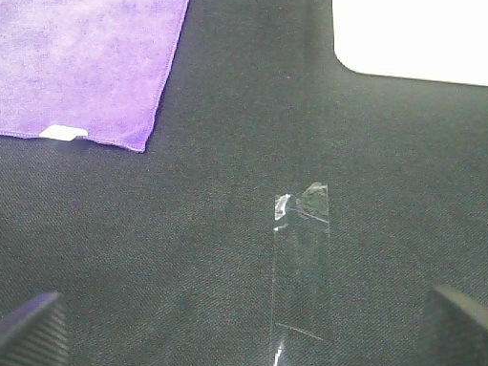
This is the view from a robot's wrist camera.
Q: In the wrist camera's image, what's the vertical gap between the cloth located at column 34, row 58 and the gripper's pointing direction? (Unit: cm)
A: up by 3.4
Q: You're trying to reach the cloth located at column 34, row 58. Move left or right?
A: left
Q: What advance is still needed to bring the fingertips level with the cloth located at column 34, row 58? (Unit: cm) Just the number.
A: 39.0
